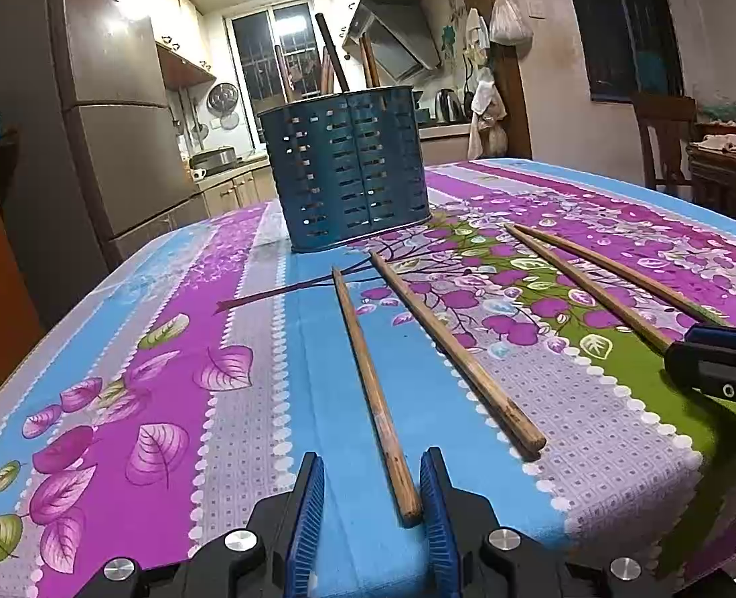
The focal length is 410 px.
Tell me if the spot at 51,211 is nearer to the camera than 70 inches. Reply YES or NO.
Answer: YES
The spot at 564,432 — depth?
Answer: 5.1 inches
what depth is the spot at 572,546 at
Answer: 3.7 inches
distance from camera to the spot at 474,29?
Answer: 56.8 inches
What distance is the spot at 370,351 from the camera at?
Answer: 8.1 inches
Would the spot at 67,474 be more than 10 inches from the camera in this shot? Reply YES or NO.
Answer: NO
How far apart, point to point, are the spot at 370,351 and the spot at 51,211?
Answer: 39.7 inches
